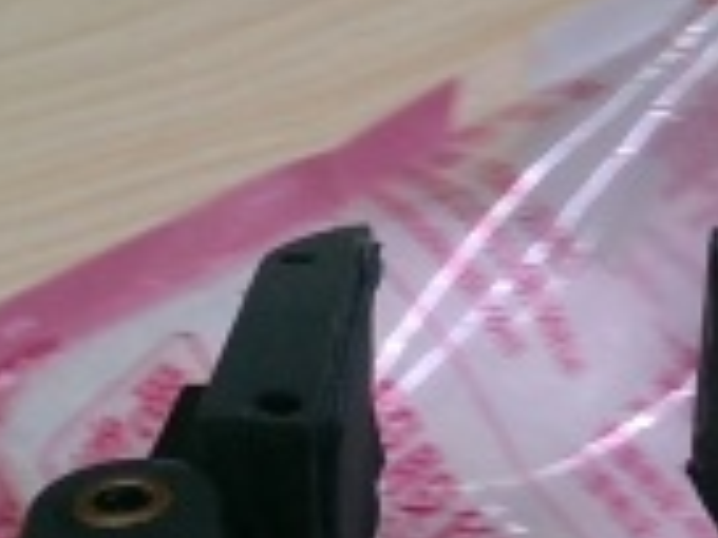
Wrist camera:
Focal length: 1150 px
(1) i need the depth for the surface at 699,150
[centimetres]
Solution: 14.4 cm
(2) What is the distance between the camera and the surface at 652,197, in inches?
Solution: 5.5 in
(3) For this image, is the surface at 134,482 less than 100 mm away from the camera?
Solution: Yep
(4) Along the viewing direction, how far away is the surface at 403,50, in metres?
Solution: 0.241 m
